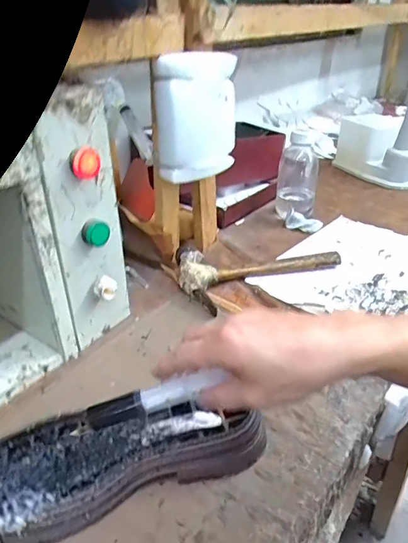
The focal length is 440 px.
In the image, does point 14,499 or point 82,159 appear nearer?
point 14,499

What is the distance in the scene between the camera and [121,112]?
0.710 meters

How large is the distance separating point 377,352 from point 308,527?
16.3cm

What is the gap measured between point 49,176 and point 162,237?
250 millimetres

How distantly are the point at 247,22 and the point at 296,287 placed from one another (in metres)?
0.368

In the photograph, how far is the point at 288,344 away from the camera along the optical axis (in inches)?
11.22

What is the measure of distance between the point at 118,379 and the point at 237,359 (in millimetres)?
226

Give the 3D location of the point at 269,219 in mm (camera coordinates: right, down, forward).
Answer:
(122, -98, 815)

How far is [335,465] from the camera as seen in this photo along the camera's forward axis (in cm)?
38.3

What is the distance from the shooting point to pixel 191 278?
596mm

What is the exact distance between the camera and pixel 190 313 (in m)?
0.577

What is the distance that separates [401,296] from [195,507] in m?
0.389

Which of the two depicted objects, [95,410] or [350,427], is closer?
[95,410]

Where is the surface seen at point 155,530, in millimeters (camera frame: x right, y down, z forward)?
(-37, 201, 339)

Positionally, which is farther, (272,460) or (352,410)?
(352,410)

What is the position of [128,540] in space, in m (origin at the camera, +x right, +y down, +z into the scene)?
(-0.058, 0.205, 0.331)

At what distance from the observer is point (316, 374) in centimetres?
28.3

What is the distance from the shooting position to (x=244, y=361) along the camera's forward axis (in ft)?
0.947

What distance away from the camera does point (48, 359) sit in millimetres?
491

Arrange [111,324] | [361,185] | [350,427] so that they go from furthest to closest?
[361,185] → [111,324] → [350,427]

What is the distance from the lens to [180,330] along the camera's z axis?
0.547 m

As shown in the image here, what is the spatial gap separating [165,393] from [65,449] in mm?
121

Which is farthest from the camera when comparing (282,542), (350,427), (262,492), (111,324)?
(111,324)
